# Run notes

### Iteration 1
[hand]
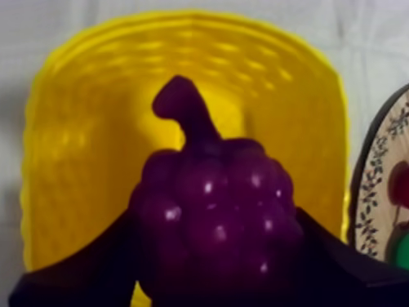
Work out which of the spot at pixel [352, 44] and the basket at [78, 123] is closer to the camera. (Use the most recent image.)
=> The basket at [78, 123].

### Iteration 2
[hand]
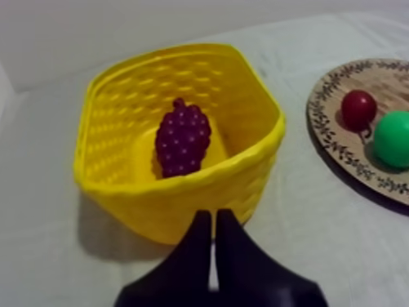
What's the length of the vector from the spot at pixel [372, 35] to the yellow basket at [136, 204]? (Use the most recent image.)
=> 24.1 in.
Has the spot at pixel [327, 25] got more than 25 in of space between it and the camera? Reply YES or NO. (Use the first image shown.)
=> NO.
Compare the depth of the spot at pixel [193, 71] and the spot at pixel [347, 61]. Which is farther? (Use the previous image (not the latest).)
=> The spot at pixel [347, 61].
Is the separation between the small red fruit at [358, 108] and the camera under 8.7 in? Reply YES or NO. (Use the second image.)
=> NO.
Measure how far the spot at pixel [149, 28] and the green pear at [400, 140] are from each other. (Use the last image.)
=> 20.8 in.
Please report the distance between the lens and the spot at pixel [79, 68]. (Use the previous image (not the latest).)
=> 7.5 in.
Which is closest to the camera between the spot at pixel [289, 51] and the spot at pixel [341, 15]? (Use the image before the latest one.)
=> The spot at pixel [289, 51].
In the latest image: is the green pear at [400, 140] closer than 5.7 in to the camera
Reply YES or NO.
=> NO.
